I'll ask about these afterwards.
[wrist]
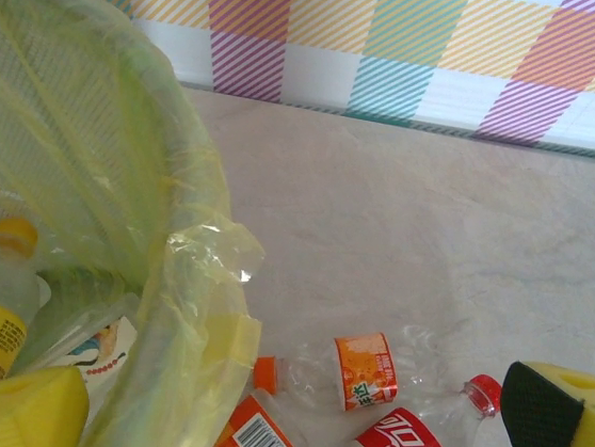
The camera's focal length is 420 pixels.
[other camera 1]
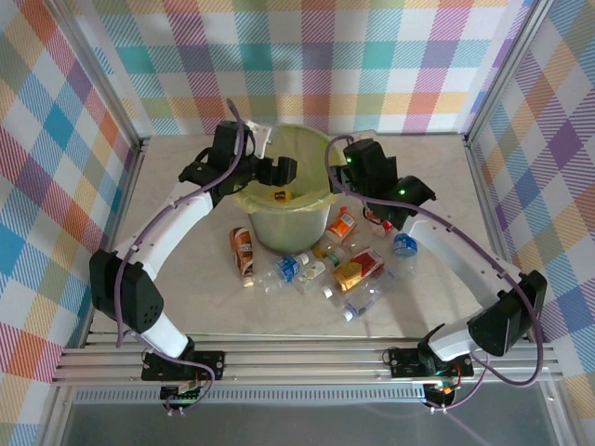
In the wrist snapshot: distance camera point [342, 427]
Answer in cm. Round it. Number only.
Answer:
35
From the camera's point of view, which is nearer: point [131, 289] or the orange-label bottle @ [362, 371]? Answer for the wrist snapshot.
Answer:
orange-label bottle @ [362, 371]
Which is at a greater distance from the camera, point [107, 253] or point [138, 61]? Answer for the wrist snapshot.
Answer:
point [107, 253]
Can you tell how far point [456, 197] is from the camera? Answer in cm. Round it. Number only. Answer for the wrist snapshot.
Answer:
49
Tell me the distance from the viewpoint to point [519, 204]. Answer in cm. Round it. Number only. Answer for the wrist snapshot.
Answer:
50
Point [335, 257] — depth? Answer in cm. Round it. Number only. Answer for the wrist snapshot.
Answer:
43
